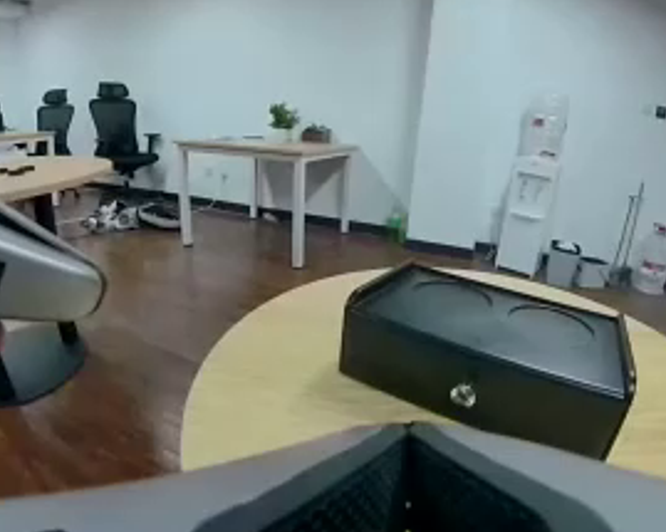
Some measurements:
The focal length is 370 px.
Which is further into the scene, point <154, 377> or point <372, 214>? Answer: point <372, 214>
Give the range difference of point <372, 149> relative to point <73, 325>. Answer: 1.37 m
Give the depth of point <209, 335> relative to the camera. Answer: 1.66 m
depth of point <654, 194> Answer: 2.06 m
